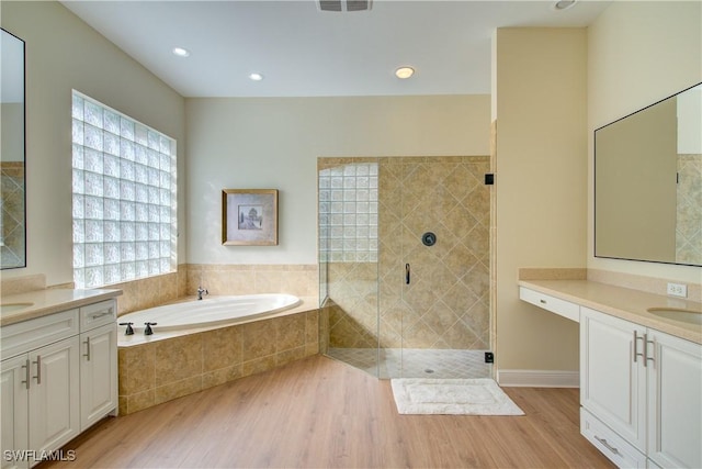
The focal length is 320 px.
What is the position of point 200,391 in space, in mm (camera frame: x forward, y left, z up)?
(2459, 1148, -1194)

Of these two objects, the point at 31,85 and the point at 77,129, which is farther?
the point at 77,129

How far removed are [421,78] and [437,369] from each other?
2.80 m

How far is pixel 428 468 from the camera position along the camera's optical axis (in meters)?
1.65

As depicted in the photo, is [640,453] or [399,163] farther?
[399,163]

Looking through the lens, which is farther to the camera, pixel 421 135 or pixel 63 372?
pixel 421 135

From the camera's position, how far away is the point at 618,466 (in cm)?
161

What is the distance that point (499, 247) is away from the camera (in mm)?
2566

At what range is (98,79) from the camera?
2578 millimetres

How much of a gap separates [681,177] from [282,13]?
2653 mm

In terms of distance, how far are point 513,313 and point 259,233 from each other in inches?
107

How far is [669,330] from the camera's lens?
1.29 m

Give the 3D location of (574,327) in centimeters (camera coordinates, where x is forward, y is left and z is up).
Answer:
(254, -176, -73)

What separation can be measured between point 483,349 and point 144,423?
9.19 feet

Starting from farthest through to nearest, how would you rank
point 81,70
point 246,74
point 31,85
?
1. point 246,74
2. point 81,70
3. point 31,85

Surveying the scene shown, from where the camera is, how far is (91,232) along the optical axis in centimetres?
260

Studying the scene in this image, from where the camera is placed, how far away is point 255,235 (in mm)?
3750

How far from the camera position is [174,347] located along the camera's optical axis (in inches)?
92.7

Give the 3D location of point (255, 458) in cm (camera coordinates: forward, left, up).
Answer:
(173, 51, -120)

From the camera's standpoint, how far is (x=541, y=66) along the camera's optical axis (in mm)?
2555

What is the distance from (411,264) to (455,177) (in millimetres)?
1045

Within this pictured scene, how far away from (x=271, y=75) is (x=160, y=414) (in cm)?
299

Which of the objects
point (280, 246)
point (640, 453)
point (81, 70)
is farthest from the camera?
point (280, 246)
